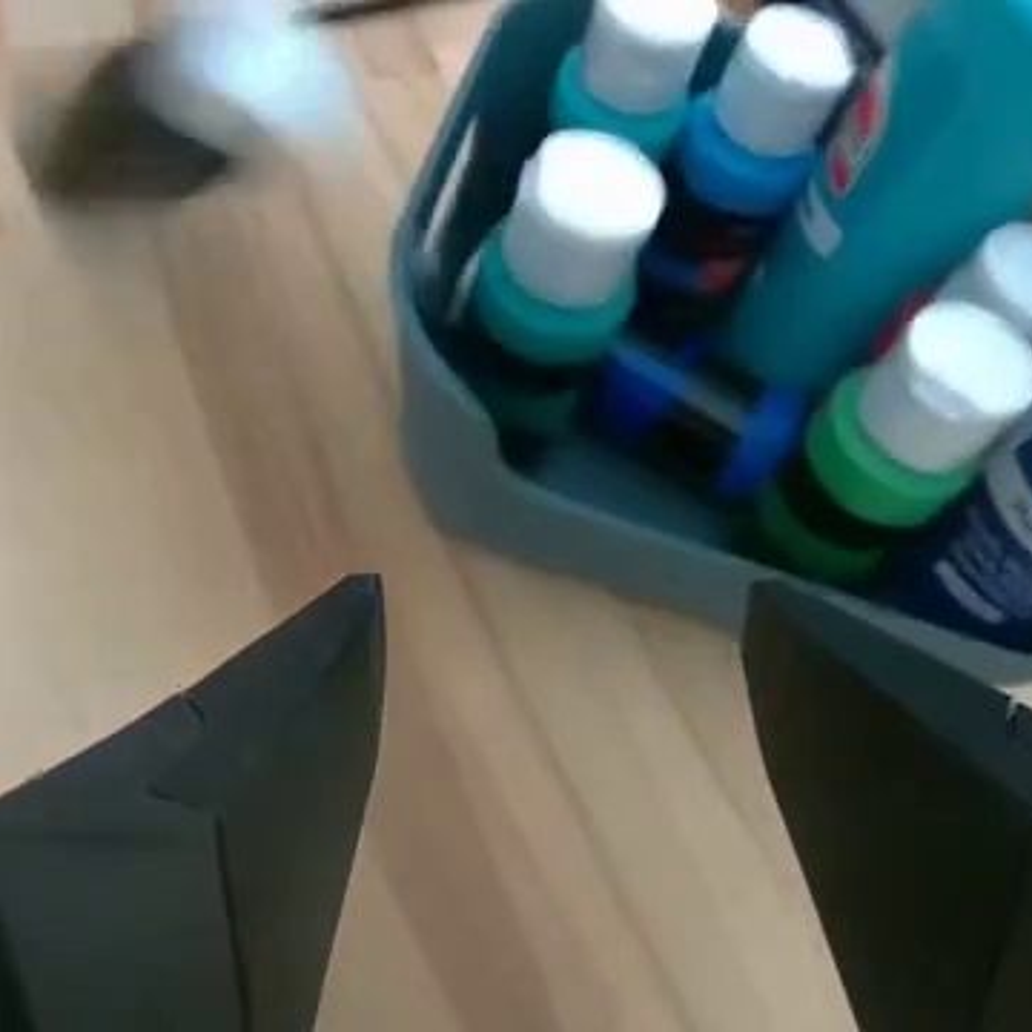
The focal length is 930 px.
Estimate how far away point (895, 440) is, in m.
0.179
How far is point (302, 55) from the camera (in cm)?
31.8
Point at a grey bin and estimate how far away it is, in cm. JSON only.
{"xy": [594, 520], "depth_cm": 20.1}
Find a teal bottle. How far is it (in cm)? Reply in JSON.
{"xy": [1013, 81], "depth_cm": 17.5}
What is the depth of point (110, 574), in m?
0.223
